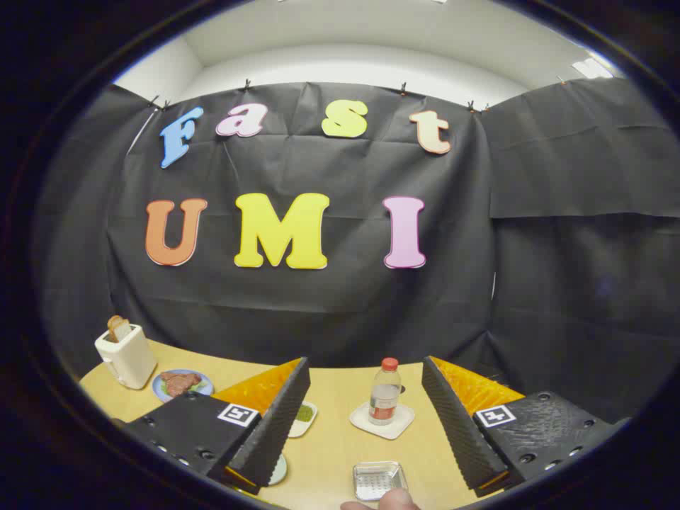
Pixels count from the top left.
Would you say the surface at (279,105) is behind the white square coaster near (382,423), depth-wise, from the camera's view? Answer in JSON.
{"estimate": true}
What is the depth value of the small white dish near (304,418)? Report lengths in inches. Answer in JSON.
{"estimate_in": 15}
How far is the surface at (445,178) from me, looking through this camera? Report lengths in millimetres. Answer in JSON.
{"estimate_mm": 768}
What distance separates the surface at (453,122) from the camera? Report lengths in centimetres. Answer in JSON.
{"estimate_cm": 82}
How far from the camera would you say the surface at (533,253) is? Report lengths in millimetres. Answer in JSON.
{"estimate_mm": 606}
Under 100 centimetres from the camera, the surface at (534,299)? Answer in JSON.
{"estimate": true}
